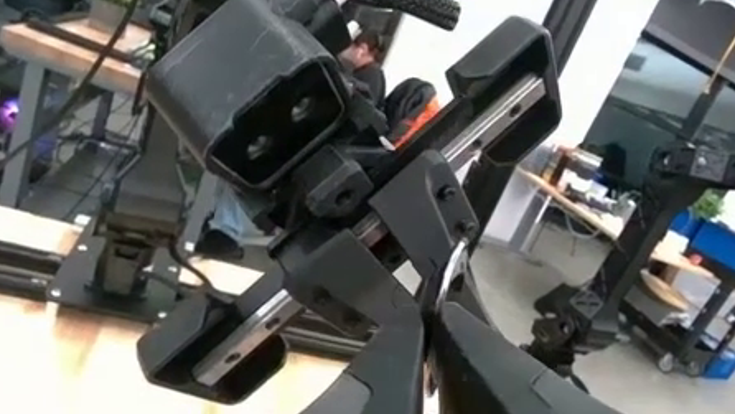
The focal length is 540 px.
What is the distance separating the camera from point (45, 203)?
2233 millimetres

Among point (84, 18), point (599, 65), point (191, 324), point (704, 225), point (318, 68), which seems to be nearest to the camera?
point (318, 68)

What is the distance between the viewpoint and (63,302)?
1.837 feet

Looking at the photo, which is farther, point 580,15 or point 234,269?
point 234,269

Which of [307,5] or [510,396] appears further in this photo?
[307,5]

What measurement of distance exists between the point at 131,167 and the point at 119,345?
0.615 feet

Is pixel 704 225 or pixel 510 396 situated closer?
pixel 510 396

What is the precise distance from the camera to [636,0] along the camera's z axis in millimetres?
4480

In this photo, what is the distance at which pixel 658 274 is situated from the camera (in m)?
4.485

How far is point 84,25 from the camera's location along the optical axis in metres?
2.096

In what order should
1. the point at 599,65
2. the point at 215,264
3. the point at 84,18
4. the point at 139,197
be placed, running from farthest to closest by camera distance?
the point at 599,65 > the point at 84,18 > the point at 215,264 > the point at 139,197

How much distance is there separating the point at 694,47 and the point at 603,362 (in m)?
3.212

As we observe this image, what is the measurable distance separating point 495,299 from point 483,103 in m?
3.871

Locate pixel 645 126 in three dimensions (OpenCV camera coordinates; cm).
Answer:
(267.0, -77.3, 510.1)

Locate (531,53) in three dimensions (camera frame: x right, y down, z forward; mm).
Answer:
(60, -56, 197)

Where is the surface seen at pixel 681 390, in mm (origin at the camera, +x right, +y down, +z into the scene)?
(2267, 1321, 3717)

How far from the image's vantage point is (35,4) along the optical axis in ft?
12.910

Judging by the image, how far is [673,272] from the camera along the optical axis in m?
4.381

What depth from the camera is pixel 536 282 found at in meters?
4.630

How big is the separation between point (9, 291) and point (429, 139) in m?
0.554

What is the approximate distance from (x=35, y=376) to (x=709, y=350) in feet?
15.852

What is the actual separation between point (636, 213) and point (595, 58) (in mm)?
4382

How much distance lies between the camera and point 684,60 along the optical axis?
499.2 centimetres
